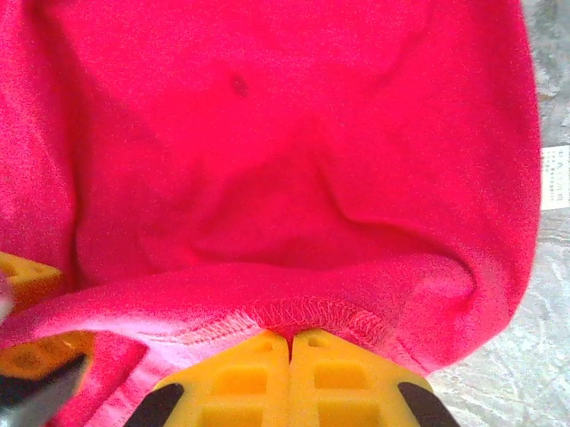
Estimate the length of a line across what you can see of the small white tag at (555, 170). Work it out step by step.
True span ≈ 2.9 cm
Opposite edges: (555, 147), (555, 208)
Apparent span = 208 − 147 = 61 px
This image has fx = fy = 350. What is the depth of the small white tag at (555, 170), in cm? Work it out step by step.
Depth = focal length × true span ÷ apparent span = 350 × 2.9 ÷ 61 = 16.6 cm
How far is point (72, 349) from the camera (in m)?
0.160
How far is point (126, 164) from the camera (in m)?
0.189
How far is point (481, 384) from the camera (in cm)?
18.1
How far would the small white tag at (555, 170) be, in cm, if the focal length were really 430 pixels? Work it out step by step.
Depth = focal length × true span ÷ apparent span = 430 × 2.9 ÷ 61 = 20.4 cm
